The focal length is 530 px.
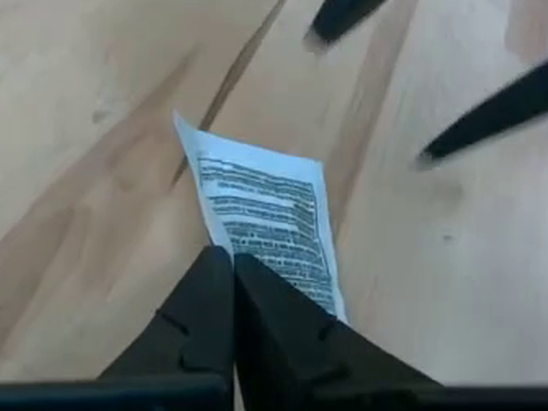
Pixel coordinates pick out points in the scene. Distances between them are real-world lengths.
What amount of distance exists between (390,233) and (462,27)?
0.109 metres

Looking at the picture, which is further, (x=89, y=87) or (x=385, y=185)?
(x=385, y=185)

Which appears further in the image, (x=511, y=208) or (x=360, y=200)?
(x=511, y=208)

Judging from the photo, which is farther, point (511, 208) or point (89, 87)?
point (511, 208)

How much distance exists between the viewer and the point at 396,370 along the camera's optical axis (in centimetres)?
6.6

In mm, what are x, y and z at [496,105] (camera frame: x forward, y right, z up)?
(113, 44, 20)

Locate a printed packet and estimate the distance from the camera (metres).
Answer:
(274, 218), 0.131 metres

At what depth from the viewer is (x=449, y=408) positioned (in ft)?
0.126

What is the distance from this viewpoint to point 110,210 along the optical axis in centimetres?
10.8

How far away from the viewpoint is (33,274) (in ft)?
0.312

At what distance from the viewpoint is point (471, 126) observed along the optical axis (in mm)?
116

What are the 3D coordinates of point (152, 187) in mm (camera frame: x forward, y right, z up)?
(116, -27, 4)

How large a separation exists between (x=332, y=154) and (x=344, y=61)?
1.44 inches

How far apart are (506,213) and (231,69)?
0.343ft

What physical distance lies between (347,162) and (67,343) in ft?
0.299

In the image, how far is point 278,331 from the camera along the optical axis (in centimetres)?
7.4

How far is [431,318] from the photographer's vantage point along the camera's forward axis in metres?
0.150

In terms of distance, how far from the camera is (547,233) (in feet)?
0.640
